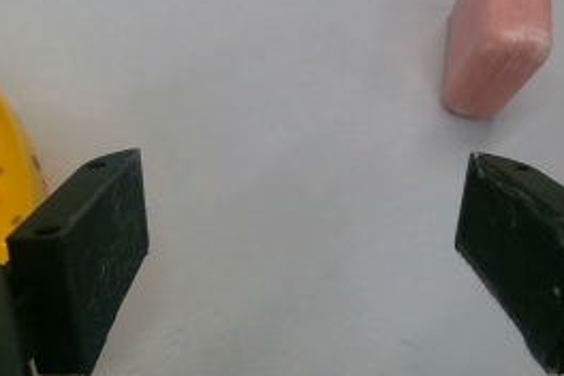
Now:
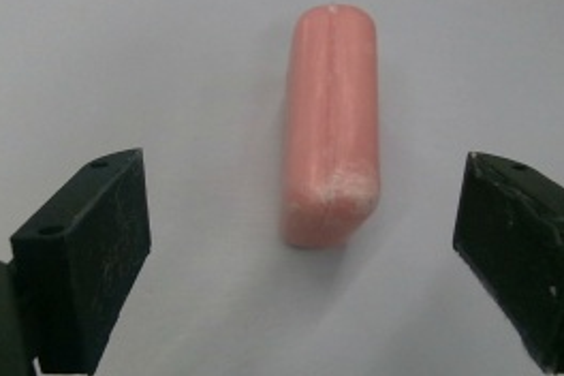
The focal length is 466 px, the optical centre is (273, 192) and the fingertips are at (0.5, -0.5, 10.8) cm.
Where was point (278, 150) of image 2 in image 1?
[440, 50]
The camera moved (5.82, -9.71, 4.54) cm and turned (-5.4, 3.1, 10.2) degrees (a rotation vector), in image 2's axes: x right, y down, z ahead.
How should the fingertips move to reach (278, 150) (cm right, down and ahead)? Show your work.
In image 1: (440, 50)
Lens distortion: small
Without the rotation = (440, 50) rotated by (5.4, -3.1, -10.2) degrees = (386, -23)
Parallax in y = -23 - 150 = -173 px
Pixels from centre = -23 - 192 = -215 px
Depth = (focal length * move down - pixels from centre * move ahead) / parallax = (466 * (-9.71) - (-215) * 4.54) / (-173) = (-4524.86 - (-976.1)) / (-173) = -3548.76 / (-173) = 20.5 cm
Right of the camera = (x - centre x) * depth / focal length = (278 - 273) * 20.5 / 466 = 0.2 cm
Down from the camera = (y - centre y) * depth / focal length = (150 - 192) * 20.5 / 466 = -1.8 cm
From the fingertips = (right, down, depth) - fingertips = (0.2, -1.8, 20.5) - (0.5, -0.5, 10.8) = (-0.3, -1.3, 9.7) cm
Between the fingers? no
